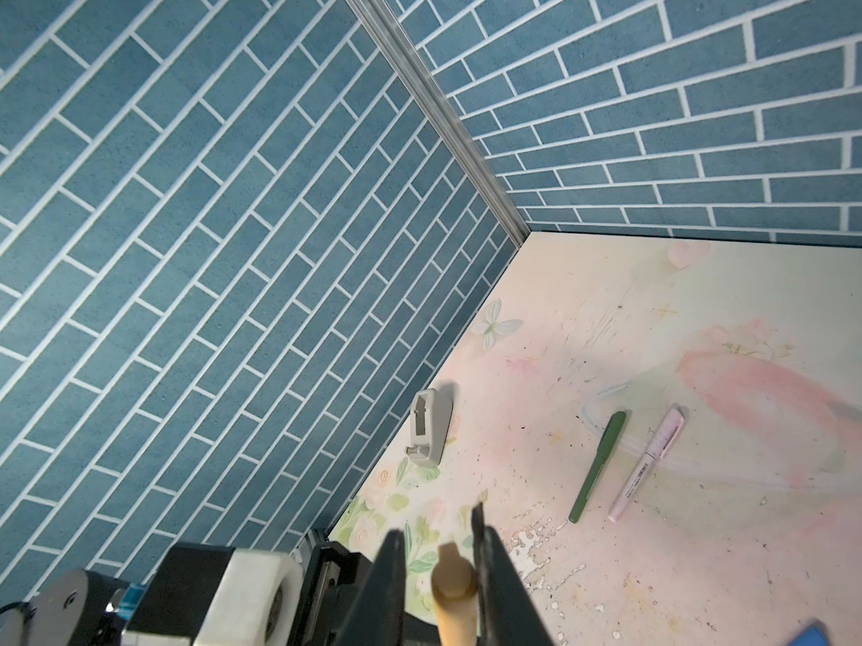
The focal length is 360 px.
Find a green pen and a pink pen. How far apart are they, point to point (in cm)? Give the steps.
Green pen: pixel (614, 427), depth ≈ 45.3 cm
Pink pen: pixel (672, 425), depth ≈ 41.4 cm
Offset across the image ≈ 4.7 cm
Depth offset = 45.3 - 41.4 = 3.9 cm
Distance = √(offset across the image² + depth offset²) = √(4.7² + 3.9²) = 6.1 cm
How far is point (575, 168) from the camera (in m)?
0.579
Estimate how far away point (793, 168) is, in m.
0.382
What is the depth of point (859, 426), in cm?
32.5
